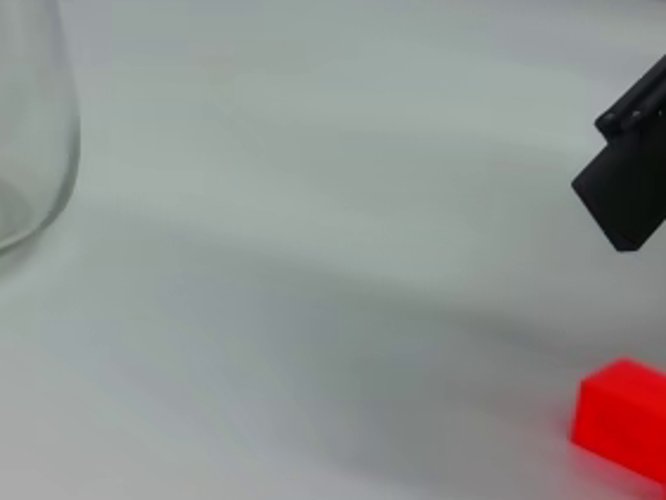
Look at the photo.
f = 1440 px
For this image, determine the depth of the point at (316, 368). [centimetres] Format: JSON
=> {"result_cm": 35.8}
Depth of the point at (340, 252) from the viewer in centimetres? Format: JSON
=> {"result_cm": 42.7}
how far away is the point at (660, 302) from the camera in this shot
[centimetres] Format: JSON
=> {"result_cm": 41.9}
how much further back is the point at (190, 188) compared to the point at (472, 311)
[centimetres] Format: JSON
=> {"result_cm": 6.6}
Distance, the point at (190, 188) to the point at (660, 302) in centimetres? Format: JSON
=> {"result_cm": 14.7}
What's the depth of the point at (356, 122) in this frame in centimetres? Format: JSON
=> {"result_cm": 54.5}
